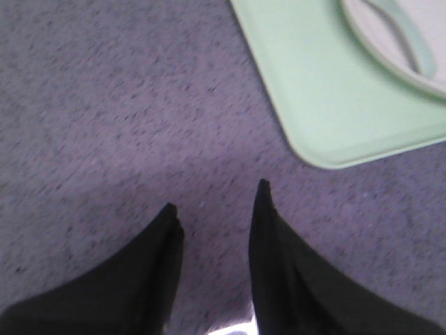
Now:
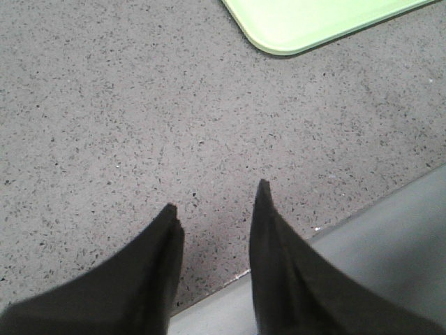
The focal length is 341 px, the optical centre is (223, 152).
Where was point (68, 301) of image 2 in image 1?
on the gripper
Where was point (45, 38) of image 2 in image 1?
[77, 108]
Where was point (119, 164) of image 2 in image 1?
hidden
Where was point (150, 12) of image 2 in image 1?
[190, 91]
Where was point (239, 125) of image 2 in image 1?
hidden
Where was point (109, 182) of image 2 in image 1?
hidden
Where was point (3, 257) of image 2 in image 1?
out of view
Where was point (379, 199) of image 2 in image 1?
out of view
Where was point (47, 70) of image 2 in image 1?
[73, 148]
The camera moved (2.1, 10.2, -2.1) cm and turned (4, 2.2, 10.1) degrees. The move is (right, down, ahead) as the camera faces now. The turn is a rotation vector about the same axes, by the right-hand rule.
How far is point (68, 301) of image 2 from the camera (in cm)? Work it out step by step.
Same point in image 1: it moves with the camera, so can't triangulate
Estimated depth ≈ 6.4 cm
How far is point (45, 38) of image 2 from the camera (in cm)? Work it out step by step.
Same point in image 1: (77, 108)
Lens distortion: small
Corrected for the turn = (77, 108) rotated by (-4, -2.2, -10.1) degrees = (58, 159)
Parallax in y = 159 − 38 = 121 px
Pixels from centre = 159 − 152 = 7 px
Depth = (focal length × move down − pixels from centre × move ahead) / parallax = (341 × 10.2 − 7 × (-2.1)) / 121 = (3478.2 − (-14.7)) / 121 = 3492.9 / 121 = 28.9 cm
